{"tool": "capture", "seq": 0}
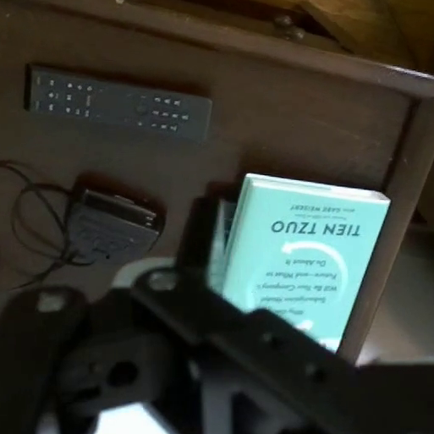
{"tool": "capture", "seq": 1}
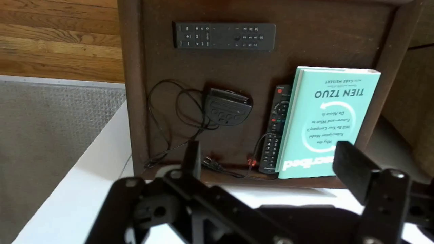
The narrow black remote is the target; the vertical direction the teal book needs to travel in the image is up.
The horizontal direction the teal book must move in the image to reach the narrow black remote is left.
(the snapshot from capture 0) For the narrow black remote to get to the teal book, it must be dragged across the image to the right.
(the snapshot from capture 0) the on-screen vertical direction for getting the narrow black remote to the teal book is down
